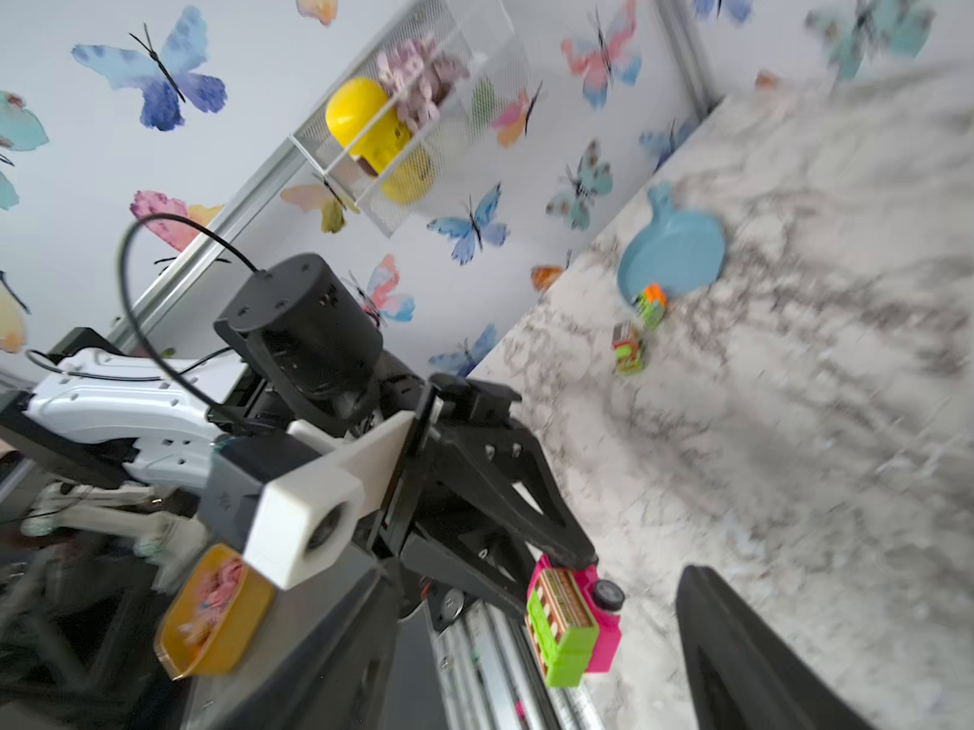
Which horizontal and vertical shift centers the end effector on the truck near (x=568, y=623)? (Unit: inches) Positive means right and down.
[0.6, 2.3]
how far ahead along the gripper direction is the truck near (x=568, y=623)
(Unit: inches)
1.2
